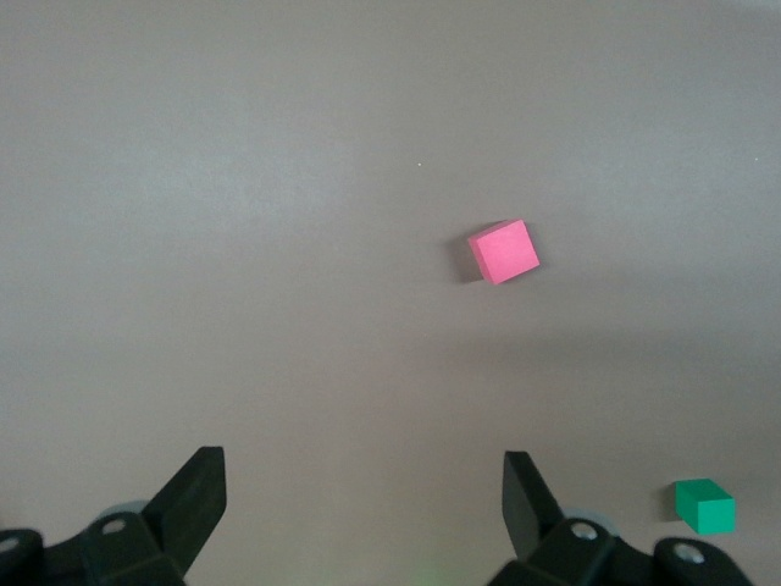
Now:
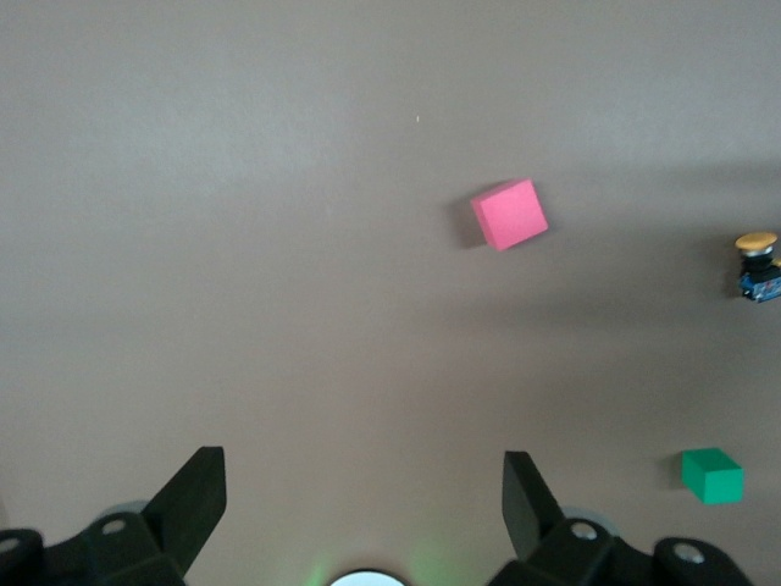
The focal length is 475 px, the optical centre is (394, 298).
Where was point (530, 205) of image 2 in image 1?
[523, 243]
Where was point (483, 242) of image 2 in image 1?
[479, 277]
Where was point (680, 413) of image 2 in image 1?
[671, 443]
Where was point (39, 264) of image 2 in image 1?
[62, 294]
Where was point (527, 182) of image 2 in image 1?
[520, 222]
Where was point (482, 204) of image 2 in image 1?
[478, 241]
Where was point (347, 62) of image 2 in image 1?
[355, 114]
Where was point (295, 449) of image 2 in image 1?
[298, 477]
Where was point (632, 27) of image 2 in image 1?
[611, 87]
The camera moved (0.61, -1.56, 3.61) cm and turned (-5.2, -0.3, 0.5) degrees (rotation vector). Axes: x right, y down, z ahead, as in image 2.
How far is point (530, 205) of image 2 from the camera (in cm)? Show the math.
Match in image 1: (523, 243)
Lens distortion: small
Without the rotation = (523, 243) rotated by (5.2, 0.3, -0.5) degrees = (527, 197)
Parallax in y = 197 - 205 = -8 px, too small to triangulate
Depth ≈ 51.4 cm
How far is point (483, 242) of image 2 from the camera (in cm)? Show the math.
Match in image 1: (479, 277)
Lens distortion: small
Without the rotation = (479, 277) rotated by (5.2, 0.3, -0.5) degrees = (482, 233)
Parallax in y = 233 - 242 = -9 px, too small to triangulate
Depth ≈ 58.3 cm
